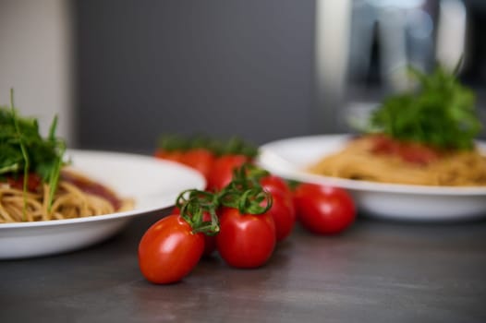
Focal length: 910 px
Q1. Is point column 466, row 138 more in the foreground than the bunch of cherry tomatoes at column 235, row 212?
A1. no

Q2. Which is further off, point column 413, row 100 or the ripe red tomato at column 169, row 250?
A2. point column 413, row 100

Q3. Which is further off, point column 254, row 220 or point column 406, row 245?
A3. point column 406, row 245

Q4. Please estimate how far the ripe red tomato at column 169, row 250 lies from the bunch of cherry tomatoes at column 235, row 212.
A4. 5.2 centimeters

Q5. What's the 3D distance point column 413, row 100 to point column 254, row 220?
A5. 25.8 centimeters

